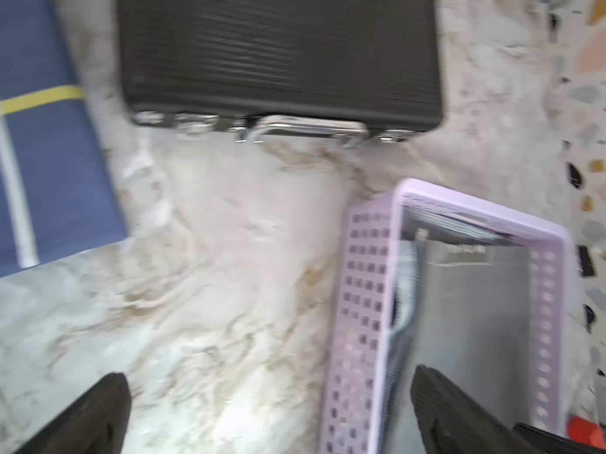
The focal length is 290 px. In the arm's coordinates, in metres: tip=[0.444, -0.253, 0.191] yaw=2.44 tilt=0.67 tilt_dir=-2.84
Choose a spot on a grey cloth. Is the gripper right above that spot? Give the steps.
Grey cloth: pixel (473, 314)
Spot straight below the gripper: (195, 292)
Gap right in the picture ≈ 0.259 m
Gap up in the picture ≈ -0.029 m
Picture right, in the arm's axes = (cos(yaw), sin(yaw)) = (cos(2.44), sin(2.44)) = (-0.764, 0.645)
Picture up, in the arm's axes = (-sin(yaw), cos(yaw)) = (-0.645, -0.764)
Move = gap right · picture right + gap up · picture up = 0.259 · (-0.764, 0.645) + (-0.029) · (-0.645, -0.764) = (-0.179, 0.189) m
Target = tip + move = (0.444, -0.253) + (-0.179, 0.189) = (0.265, -0.064) m
Distance to move = √((-0.179)² + 0.189²) = 0.260 m
Lined up (within 0.02 m)? 0.260 ≥ 0.02, so no
